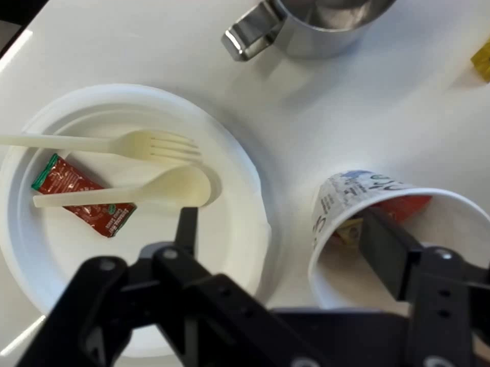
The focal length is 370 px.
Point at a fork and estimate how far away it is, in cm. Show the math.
Position in the image: (157, 146)
Endpoints: (20, 134), (198, 149)
Size in pixels = √((198 - 20)² + (149 - 134)²) = 179 px
Real size ≈ 13.4 cm
Depth = focal length × real size / size in pixels = 370 × 13.4 / 179 = 27.7 cm
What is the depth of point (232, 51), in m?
0.203
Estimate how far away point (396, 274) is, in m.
0.136
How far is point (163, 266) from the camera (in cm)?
11.4
